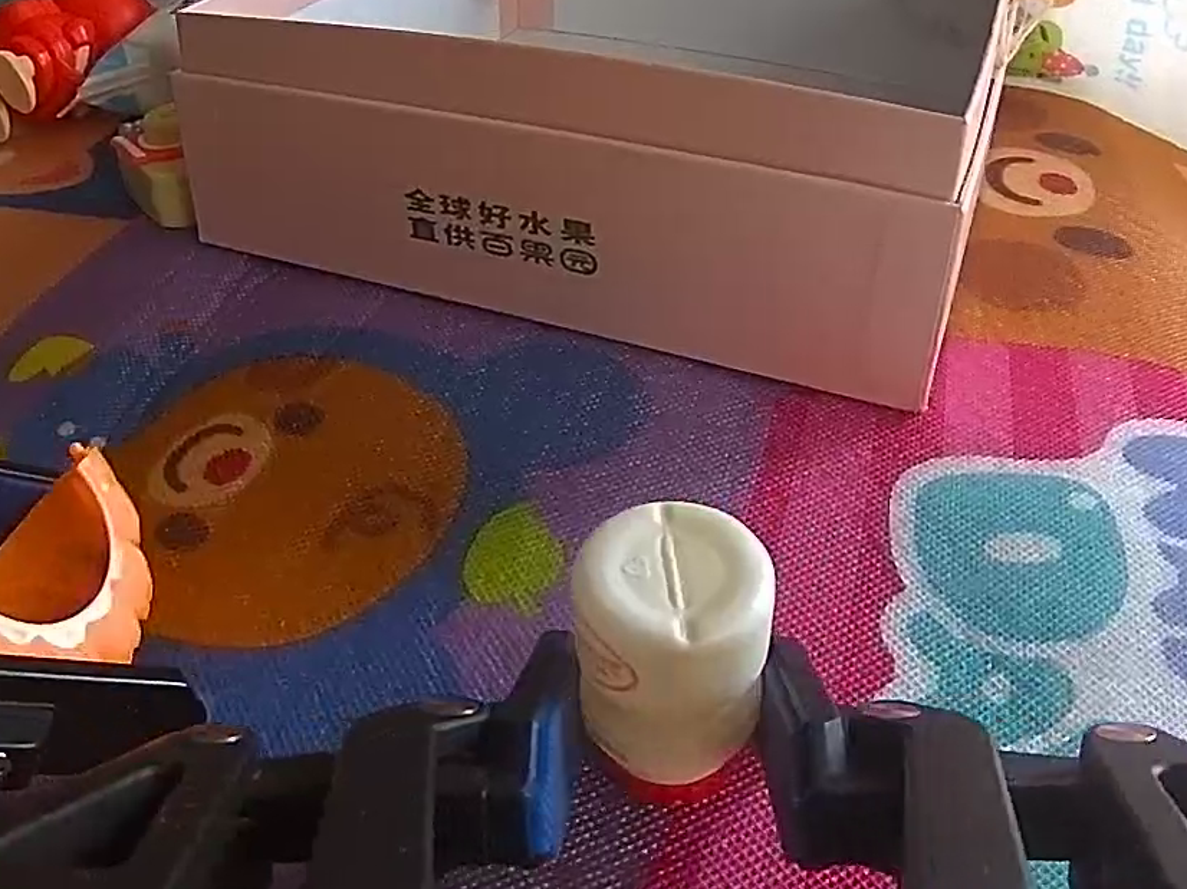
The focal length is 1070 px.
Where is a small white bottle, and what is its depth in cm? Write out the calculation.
Pixel: (674, 658)
Opposite edges: (574, 644), (769, 644)
Apparent span = 769 - 574 = 195 px
True span ≈ 2.2 cm
Distance from the camera = focal length · true span / apparent span = 1070 · 2.2 / 195 = 12.1 cm
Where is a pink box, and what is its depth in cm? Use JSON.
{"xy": [566, 184], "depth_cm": 22.6}
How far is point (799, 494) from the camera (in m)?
0.211
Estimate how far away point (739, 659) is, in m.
0.119
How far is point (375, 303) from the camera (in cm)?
26.0
